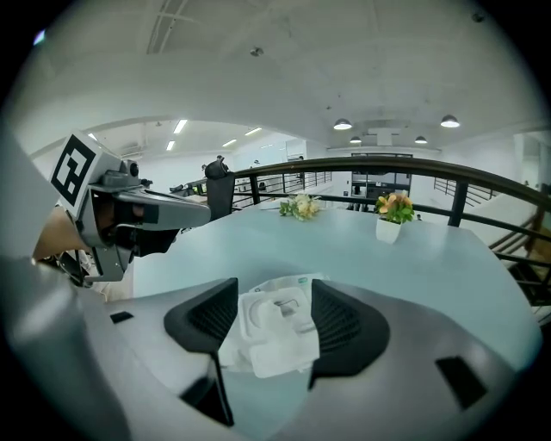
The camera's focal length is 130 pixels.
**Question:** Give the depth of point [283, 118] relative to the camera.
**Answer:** Roughly 315.8 cm from the viewpoint.

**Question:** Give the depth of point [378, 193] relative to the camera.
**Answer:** Roughly 545.0 cm from the viewpoint.

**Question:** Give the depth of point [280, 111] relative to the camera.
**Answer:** Roughly 295.1 cm from the viewpoint.

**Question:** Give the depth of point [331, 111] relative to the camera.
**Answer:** Roughly 366.9 cm from the viewpoint.

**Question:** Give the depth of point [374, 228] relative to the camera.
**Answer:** Roughly 39.0 cm from the viewpoint.

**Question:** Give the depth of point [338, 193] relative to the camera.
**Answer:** Roughly 654.7 cm from the viewpoint.

